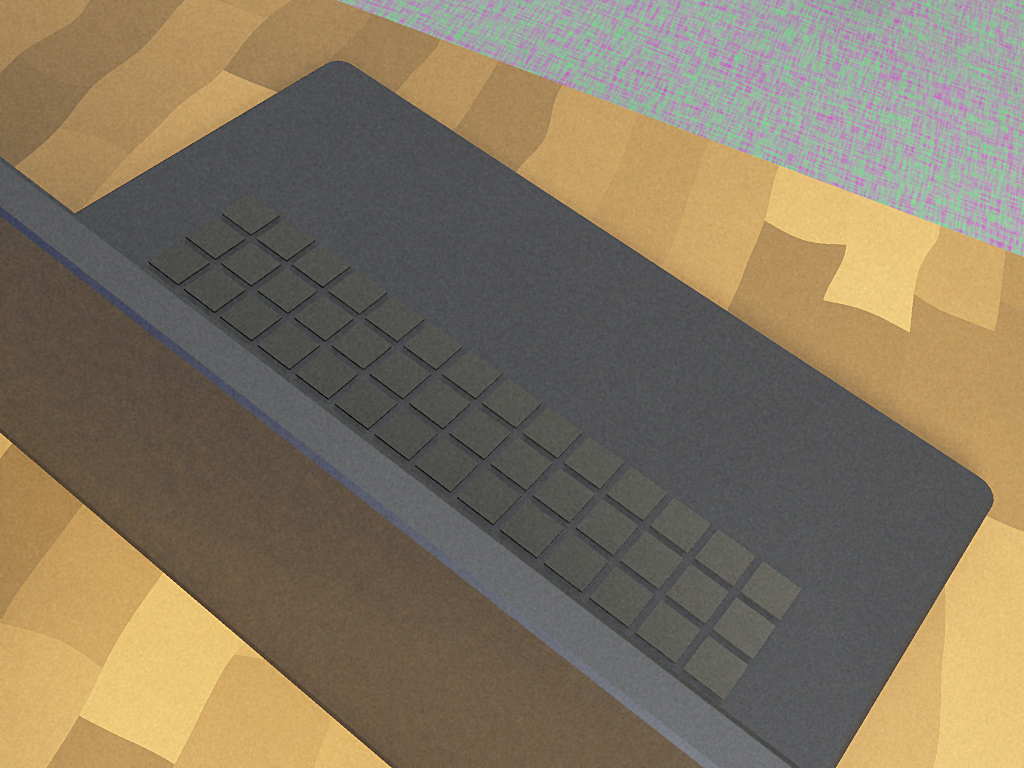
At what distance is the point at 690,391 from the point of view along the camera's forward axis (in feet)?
1.523

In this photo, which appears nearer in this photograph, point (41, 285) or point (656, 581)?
point (41, 285)

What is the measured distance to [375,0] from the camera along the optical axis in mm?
1710

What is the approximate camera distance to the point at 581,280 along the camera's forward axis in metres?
0.491

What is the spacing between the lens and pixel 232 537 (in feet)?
0.869

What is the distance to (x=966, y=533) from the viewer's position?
445 mm

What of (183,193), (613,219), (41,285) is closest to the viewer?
(41,285)

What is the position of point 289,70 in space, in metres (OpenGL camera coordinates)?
(-0.103, 0.145, -0.558)

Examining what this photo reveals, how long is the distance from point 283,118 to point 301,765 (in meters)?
0.280

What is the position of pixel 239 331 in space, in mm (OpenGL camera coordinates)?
(-100, 19, -443)

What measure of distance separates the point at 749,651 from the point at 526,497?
0.299 ft

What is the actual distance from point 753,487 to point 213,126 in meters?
0.279

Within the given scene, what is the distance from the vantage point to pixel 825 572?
0.424 metres

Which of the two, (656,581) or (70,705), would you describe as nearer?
(70,705)

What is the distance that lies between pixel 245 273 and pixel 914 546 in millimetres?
269

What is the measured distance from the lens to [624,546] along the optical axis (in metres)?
0.416

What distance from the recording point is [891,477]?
0.455 m

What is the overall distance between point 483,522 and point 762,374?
13.6 cm

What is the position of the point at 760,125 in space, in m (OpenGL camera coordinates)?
(0.348, 0.362, -1.687)

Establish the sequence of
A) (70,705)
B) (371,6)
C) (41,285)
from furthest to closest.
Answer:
(371,6) > (70,705) > (41,285)

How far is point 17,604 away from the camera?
37.8 cm

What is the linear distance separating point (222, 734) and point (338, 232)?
20.6cm

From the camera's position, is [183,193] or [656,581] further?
[183,193]
